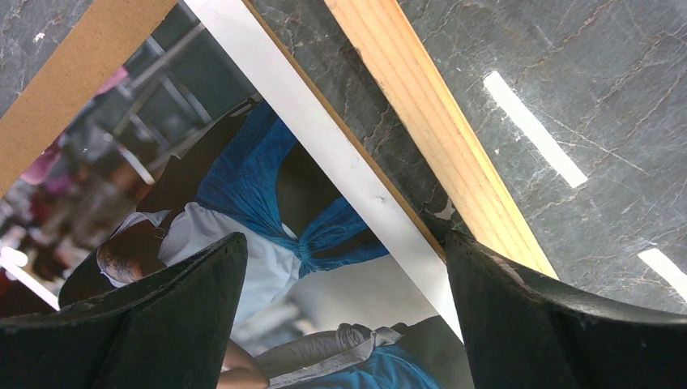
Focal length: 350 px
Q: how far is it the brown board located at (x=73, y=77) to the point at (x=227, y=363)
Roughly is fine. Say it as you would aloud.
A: fourteen centimetres
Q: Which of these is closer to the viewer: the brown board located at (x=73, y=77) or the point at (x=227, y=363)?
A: the brown board located at (x=73, y=77)
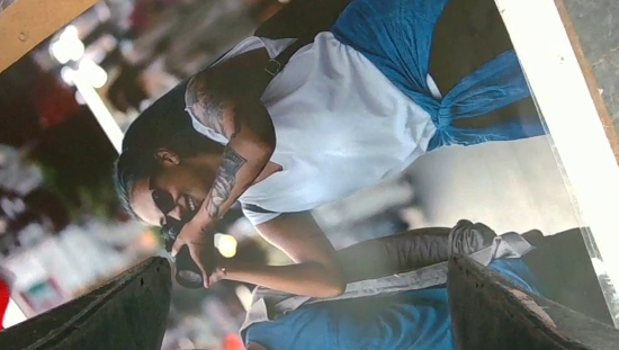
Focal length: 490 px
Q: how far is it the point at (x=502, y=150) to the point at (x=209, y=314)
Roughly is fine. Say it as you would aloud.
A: fifteen centimetres
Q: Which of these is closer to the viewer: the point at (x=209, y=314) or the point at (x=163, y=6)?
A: the point at (x=163, y=6)
